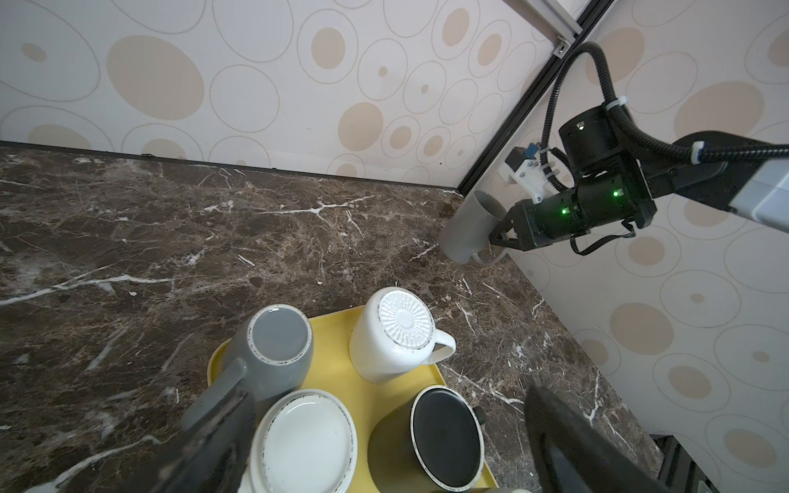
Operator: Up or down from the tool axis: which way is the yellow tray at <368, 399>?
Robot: down
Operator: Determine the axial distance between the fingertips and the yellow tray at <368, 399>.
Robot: roughly 160mm
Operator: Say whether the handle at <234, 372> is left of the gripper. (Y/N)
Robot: Y
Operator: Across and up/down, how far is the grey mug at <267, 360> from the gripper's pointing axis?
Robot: 95mm to the left / 83mm down
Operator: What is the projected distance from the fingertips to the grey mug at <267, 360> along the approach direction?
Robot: roughly 95mm
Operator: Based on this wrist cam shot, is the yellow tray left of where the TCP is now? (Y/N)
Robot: Y
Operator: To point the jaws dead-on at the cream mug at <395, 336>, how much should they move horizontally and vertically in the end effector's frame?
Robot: 8mm to the right / 129mm down
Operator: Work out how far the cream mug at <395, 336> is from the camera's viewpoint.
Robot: roughly 301mm
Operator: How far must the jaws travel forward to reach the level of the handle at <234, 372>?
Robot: roughly 92mm
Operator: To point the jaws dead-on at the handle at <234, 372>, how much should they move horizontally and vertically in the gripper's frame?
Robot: 121mm to the left / 91mm down
